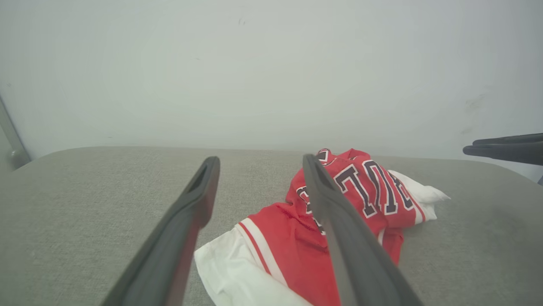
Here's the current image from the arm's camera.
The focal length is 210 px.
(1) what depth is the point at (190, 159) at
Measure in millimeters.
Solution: 402
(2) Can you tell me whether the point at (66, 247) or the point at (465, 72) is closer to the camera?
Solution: point at (66, 247)
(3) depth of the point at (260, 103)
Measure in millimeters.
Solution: 588
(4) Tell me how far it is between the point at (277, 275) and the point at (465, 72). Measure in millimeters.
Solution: 777
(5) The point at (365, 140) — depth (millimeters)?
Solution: 671
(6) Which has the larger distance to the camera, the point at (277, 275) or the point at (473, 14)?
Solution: point at (473, 14)
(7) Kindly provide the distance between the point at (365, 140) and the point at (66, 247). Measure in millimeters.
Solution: 708
